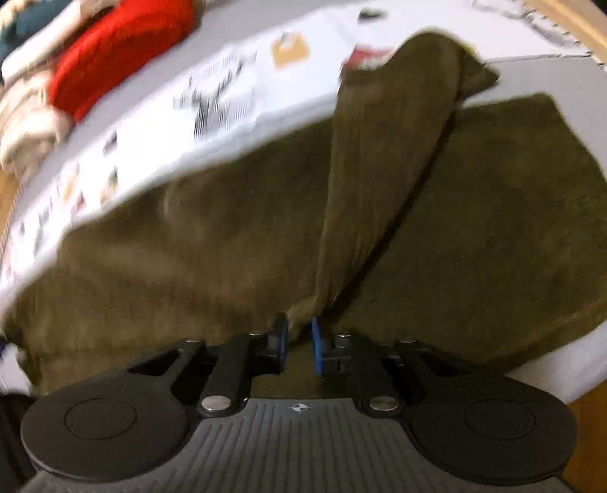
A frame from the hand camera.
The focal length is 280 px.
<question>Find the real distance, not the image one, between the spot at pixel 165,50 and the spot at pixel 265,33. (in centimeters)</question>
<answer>42.4 centimeters.</answer>
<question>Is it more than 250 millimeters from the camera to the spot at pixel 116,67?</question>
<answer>Yes.</answer>
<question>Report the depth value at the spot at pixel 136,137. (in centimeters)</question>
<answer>47.8 centimeters.</answer>
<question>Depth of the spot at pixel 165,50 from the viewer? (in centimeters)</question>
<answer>63.3 centimeters.</answer>
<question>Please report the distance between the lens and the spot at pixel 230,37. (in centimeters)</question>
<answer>51.1 centimeters.</answer>
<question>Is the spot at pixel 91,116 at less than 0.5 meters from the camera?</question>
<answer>No.</answer>
